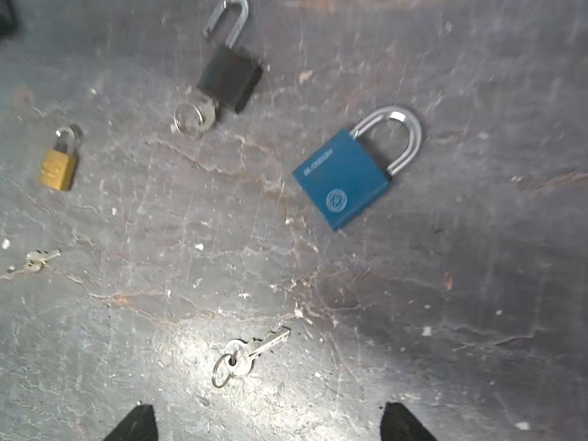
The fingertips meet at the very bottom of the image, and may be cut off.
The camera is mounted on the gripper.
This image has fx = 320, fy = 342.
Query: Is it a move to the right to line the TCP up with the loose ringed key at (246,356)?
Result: no
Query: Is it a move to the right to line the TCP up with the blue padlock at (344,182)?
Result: yes
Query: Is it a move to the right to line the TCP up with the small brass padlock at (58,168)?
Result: no
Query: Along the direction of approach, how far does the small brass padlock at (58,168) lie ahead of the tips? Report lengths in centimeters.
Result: 16.5 centimeters
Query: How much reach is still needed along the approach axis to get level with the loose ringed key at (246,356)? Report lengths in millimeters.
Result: 74 millimeters
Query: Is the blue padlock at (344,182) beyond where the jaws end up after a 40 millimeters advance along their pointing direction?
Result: yes
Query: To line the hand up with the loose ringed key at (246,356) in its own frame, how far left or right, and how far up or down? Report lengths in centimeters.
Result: 1.2 centimeters left; 4.6 centimeters down
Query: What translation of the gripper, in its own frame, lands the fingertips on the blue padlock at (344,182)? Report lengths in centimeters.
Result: 3.9 centimeters right; 4.4 centimeters up; 9.3 centimeters forward
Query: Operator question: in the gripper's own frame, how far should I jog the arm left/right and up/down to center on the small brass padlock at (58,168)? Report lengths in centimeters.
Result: 14.8 centimeters left; 3.3 centimeters up
